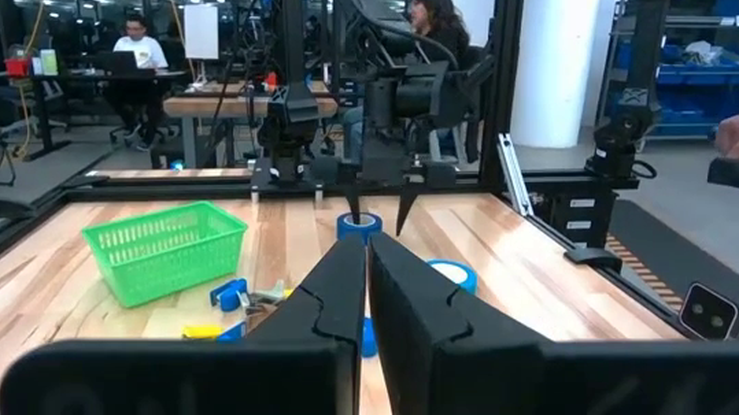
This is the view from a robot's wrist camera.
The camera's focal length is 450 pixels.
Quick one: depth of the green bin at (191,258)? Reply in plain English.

Its depth is about 46.3 cm.

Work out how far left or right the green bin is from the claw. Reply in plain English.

Best guess: 15.2 cm to the left.

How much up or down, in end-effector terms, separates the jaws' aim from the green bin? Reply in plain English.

Jog 18.6 cm down.

